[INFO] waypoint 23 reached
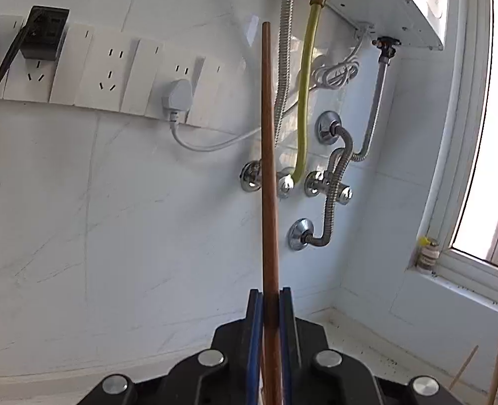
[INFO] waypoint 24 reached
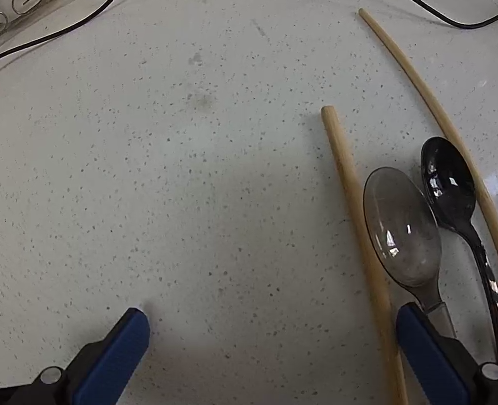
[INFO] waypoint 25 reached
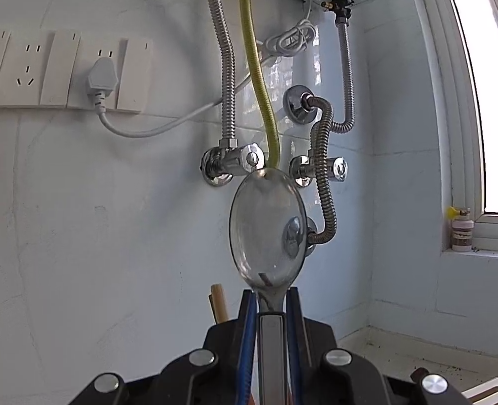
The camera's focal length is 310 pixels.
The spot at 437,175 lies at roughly 48.2 centimetres from the camera.
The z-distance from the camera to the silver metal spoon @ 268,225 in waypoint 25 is 13.4 centimetres.
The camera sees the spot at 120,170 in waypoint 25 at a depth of 30.8 centimetres.
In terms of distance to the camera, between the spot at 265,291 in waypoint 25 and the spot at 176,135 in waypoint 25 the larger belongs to the spot at 176,135 in waypoint 25.
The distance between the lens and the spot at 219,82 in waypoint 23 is 38.1 centimetres.
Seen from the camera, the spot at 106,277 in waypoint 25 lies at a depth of 29.6 centimetres.
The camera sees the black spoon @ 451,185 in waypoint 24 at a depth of 11.3 centimetres.
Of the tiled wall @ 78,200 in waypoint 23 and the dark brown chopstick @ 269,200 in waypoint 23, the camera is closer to the dark brown chopstick.
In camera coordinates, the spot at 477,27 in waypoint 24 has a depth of 16.5 centimetres.
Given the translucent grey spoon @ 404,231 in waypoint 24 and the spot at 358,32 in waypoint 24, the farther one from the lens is the spot at 358,32 in waypoint 24.
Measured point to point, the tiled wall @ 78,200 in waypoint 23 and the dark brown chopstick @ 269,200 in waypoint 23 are 28.3 centimetres apart.
